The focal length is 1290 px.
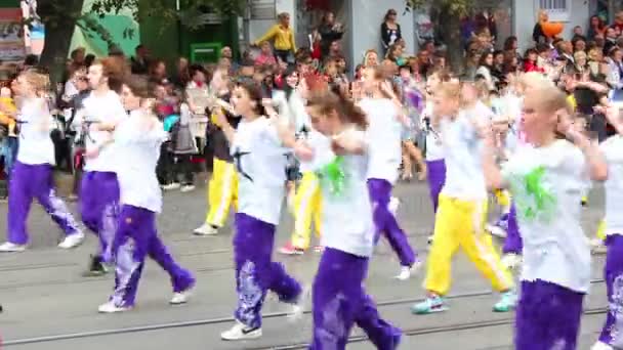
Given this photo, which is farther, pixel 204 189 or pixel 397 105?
pixel 204 189

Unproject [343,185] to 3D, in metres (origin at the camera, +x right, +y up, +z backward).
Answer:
(0.18, -0.06, -7.36)

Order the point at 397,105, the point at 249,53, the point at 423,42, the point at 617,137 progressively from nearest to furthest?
1. the point at 617,137
2. the point at 397,105
3. the point at 249,53
4. the point at 423,42

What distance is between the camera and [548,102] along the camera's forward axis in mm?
6363

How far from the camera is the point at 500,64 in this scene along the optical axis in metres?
22.2

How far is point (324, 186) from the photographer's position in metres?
7.43

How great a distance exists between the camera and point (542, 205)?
21.2 ft

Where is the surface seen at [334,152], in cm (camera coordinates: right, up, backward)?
(13, 13, -736)

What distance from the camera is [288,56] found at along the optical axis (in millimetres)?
21906

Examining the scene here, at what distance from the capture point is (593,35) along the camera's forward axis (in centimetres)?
2592

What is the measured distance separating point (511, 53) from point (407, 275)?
487 inches

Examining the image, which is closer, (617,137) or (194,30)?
(617,137)

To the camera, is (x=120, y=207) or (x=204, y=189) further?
(x=204, y=189)

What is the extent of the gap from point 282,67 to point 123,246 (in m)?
10.7

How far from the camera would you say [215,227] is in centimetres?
1391

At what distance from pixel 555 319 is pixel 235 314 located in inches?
114

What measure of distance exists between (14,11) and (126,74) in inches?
443

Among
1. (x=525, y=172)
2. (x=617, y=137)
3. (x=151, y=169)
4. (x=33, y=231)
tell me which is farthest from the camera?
(x=33, y=231)

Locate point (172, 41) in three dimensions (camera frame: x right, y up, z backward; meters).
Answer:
(-2.46, 2.37, -22.95)

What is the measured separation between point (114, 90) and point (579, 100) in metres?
3.87

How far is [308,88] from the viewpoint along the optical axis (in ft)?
42.3

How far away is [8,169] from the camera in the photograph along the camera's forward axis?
54.0 feet

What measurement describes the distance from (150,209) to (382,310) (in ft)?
6.12
